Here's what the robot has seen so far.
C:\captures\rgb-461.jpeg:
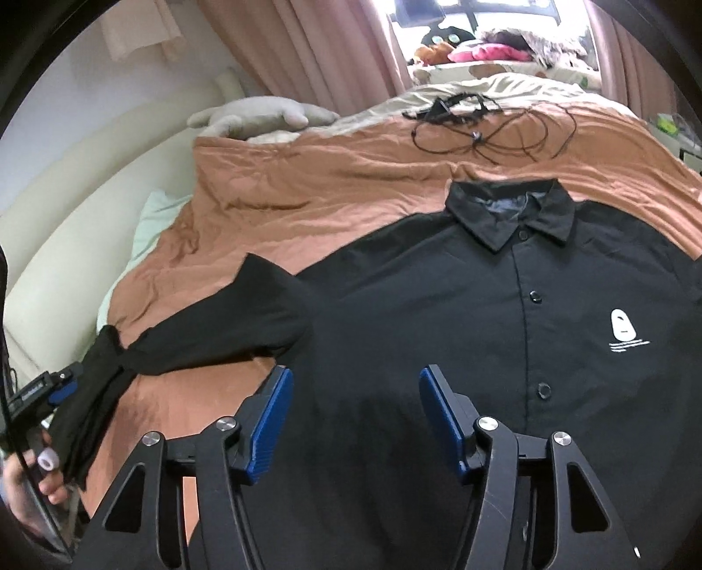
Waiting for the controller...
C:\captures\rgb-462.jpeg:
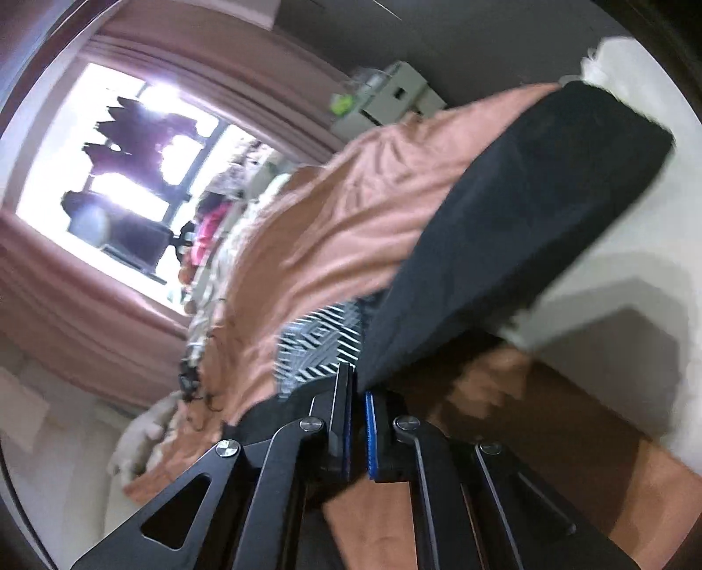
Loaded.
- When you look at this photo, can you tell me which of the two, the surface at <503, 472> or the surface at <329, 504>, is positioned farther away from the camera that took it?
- the surface at <329, 504>
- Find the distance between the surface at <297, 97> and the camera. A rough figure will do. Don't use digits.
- one hundred thirteen centimetres
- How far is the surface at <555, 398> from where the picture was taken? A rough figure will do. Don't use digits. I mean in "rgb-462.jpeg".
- eleven centimetres
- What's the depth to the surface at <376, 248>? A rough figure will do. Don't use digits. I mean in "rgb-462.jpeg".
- thirty centimetres
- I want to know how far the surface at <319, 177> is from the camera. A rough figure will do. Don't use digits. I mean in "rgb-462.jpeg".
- sixty centimetres
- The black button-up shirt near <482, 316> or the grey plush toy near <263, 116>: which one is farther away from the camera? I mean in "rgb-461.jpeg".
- the grey plush toy
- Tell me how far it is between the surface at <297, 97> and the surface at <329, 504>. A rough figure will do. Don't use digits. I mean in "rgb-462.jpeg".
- one hundred sixty centimetres
